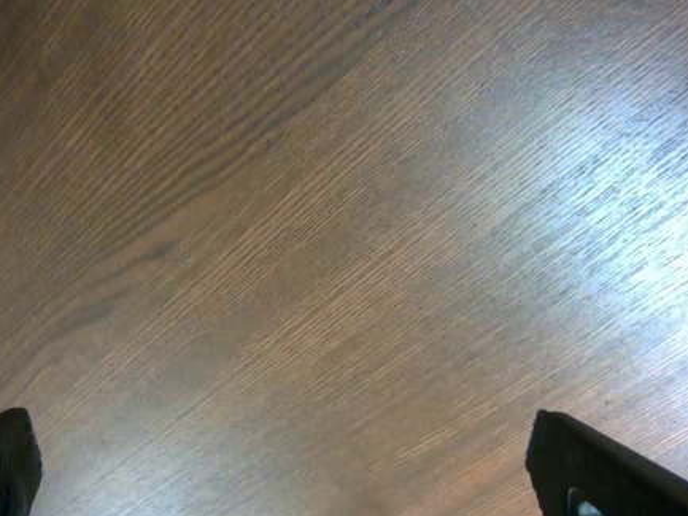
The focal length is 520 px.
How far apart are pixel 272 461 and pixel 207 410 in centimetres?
5.3

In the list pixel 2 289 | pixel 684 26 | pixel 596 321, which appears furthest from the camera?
pixel 596 321

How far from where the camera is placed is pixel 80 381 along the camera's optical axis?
275 millimetres

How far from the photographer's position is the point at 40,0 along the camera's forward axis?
195 mm

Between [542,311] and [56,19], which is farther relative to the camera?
[542,311]

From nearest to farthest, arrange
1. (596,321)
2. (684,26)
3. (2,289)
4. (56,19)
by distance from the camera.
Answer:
(56,19) < (684,26) < (2,289) < (596,321)

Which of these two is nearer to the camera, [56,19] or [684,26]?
[56,19]

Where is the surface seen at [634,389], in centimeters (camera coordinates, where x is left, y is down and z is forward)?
(-15.7, 7.2, 29.9)

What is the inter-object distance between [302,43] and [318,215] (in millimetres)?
76

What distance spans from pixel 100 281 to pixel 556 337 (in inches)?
9.32

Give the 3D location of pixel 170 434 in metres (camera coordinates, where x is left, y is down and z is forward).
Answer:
(0.102, 0.104, 0.295)

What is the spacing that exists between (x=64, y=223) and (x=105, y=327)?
0.199ft

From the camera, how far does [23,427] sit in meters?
0.085

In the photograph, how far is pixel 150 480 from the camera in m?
0.309

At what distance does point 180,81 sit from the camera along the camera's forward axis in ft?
0.697

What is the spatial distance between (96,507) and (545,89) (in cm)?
34.8

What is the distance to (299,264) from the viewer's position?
0.832 ft

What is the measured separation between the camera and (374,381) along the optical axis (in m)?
0.286

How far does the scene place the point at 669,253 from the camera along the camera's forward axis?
10.41 inches

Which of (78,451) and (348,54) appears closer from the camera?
(348,54)

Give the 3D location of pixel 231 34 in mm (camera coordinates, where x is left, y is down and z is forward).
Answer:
(47, -93, 206)

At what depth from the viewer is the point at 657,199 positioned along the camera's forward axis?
0.825ft

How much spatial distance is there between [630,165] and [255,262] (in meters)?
0.177
